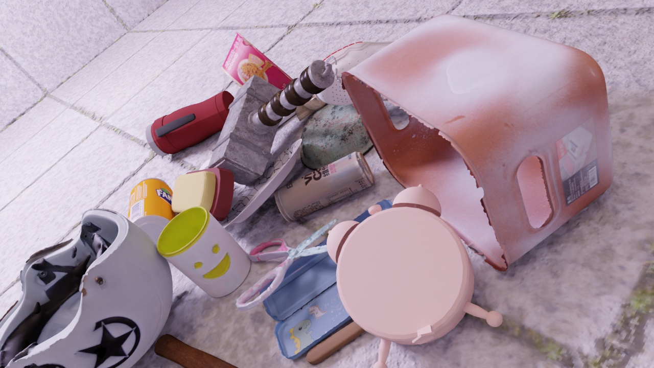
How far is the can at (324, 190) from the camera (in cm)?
66.8
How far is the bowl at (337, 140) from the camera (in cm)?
77.2
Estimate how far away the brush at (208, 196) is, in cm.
77.3
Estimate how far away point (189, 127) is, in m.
0.967
